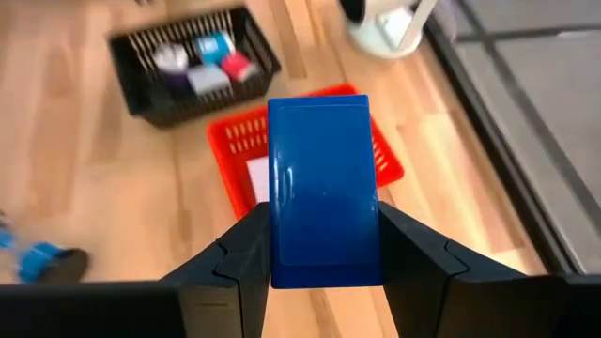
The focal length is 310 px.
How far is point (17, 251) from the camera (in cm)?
27.0
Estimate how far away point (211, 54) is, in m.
0.34
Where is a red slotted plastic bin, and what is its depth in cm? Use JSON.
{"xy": [237, 132], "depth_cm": 30.0}
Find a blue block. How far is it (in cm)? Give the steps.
Location: (322, 172)
Edges: (320, 97), (326, 286)
Span in pixels = sqrt((326 - 320)**2 + (286 - 97)**2) = 189 px
Actual span ~ 5.9 cm
Distance from the camera = focal length * actual span / span in pixels = 310 * 5.9 / 189 = 9.7 cm
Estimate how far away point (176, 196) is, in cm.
30.4
